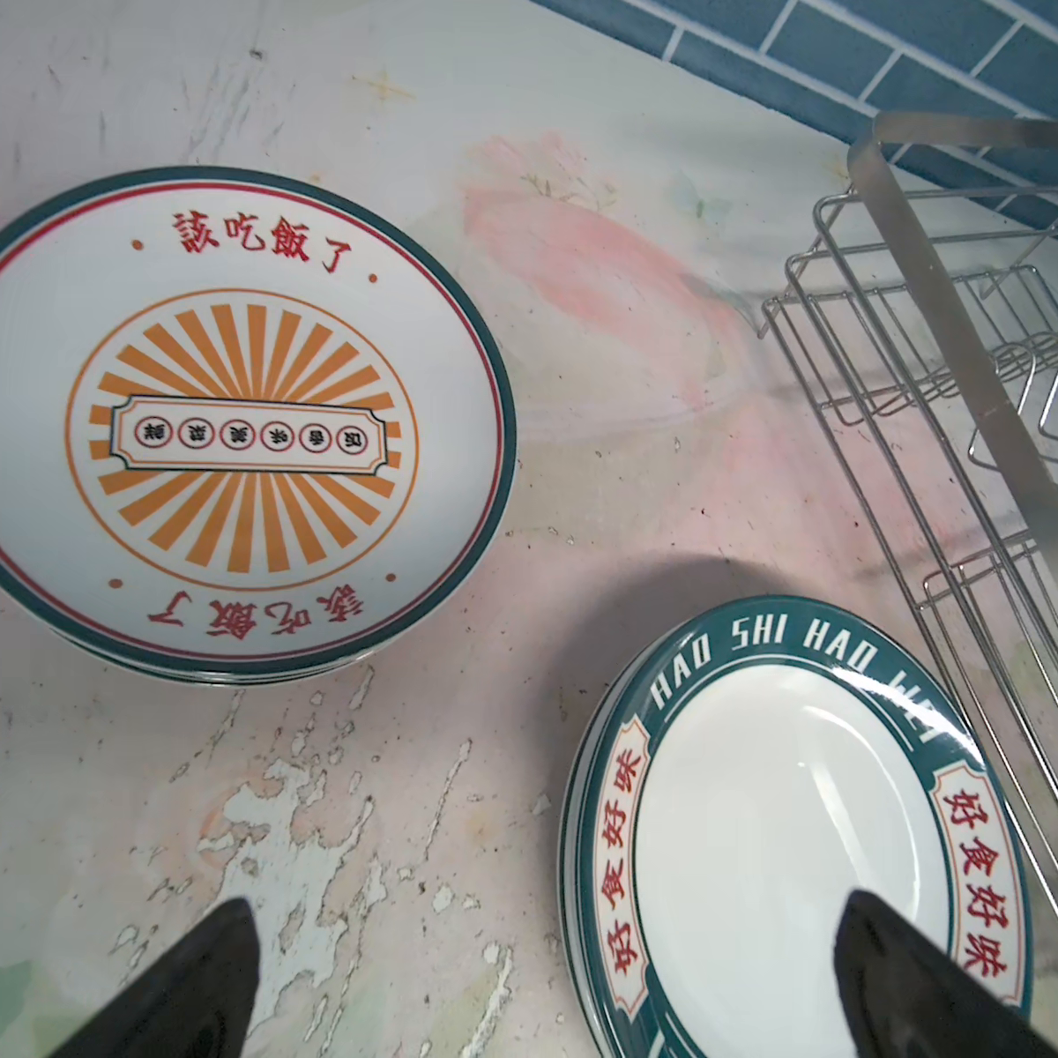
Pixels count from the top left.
Question: How wide does the plate at 216,409 measure? Tell me briefly.
Answer: Around 179 mm, I'd say.

